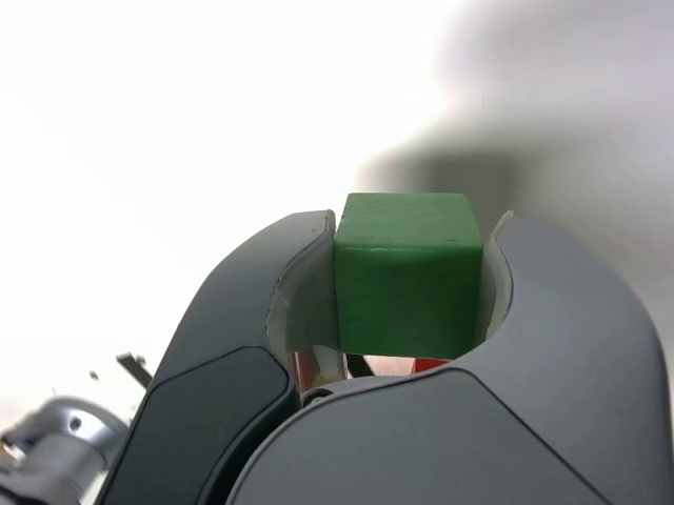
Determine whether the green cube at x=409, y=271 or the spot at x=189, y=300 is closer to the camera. the green cube at x=409, y=271
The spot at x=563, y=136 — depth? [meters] around 0.193 m
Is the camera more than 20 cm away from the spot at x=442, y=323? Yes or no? no
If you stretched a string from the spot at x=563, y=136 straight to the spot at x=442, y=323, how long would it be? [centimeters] around 13.5 cm
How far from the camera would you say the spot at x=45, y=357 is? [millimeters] around 369 mm
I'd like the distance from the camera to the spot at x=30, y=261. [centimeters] around 30.6 cm
